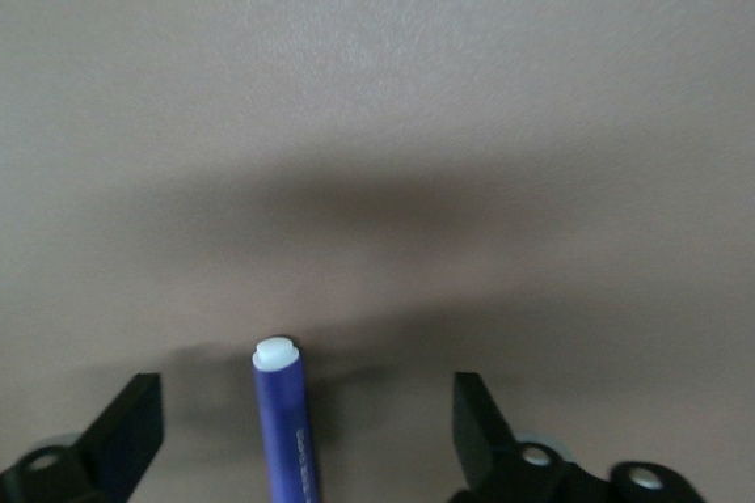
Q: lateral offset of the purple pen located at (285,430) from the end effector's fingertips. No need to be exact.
6mm left
